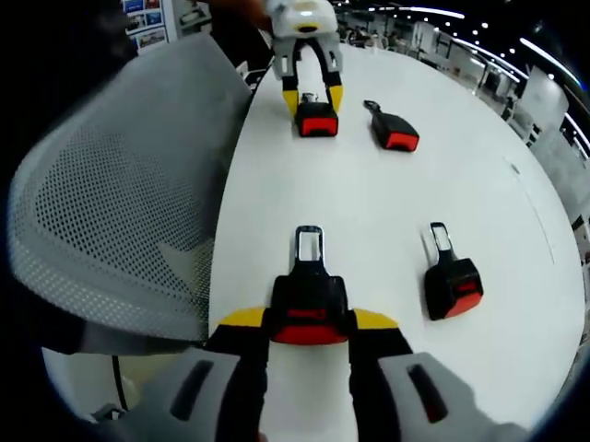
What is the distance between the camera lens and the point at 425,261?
0.15 meters

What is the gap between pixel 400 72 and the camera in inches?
20.22

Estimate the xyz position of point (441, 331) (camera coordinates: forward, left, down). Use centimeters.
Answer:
(11.5, -11.8, 8.9)

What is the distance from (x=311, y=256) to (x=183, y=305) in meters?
0.11

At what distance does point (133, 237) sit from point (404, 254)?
215mm

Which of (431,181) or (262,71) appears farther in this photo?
(262,71)

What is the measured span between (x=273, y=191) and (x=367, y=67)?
65.3 cm

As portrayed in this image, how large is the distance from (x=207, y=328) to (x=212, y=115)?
0.27 metres

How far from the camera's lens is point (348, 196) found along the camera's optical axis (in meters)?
0.18

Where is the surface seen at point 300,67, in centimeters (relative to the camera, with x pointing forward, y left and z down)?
(44.9, 0.1, -48.0)

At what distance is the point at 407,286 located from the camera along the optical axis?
0.452 ft

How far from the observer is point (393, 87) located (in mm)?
372

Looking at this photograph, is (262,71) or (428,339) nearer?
(428,339)

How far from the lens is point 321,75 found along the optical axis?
0.40 meters

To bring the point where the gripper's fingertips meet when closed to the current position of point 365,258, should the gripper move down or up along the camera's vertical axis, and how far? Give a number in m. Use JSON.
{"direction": "up", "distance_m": 0.035}

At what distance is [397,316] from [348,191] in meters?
0.12

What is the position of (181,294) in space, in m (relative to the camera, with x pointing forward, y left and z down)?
(0.122, 0.092, 0.052)

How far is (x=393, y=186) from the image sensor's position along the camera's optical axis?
190 millimetres

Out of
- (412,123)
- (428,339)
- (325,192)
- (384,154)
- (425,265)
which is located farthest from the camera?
(412,123)

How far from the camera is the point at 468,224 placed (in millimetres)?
165

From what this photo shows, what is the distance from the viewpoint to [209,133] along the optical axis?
0.722ft

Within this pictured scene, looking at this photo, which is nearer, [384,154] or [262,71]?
[384,154]

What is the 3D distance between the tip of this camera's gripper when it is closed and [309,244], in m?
0.06

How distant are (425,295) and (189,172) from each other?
25.4 cm

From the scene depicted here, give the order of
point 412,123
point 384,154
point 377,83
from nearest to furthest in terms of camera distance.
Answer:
1. point 384,154
2. point 412,123
3. point 377,83

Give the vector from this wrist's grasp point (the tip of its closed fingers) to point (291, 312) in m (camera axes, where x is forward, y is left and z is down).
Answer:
(-0.016, 0.010, -0.009)

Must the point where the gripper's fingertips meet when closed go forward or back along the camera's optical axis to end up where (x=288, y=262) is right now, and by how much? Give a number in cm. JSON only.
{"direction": "forward", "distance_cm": 2.6}
